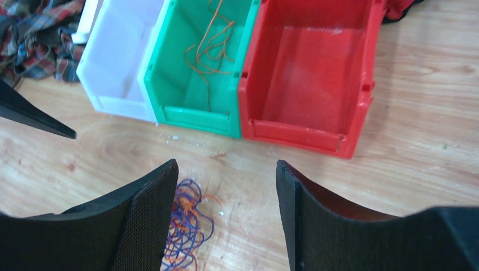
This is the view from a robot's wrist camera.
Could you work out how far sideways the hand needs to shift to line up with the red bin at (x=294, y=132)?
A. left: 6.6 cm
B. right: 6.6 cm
B
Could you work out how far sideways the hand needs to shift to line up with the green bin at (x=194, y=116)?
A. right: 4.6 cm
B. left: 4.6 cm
B
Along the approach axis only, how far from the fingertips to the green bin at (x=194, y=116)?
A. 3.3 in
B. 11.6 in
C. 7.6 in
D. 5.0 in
D
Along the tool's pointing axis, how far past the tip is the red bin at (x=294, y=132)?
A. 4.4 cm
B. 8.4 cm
B
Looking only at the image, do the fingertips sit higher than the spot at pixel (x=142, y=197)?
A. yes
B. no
A
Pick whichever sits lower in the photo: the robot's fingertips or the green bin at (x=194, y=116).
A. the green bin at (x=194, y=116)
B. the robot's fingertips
B
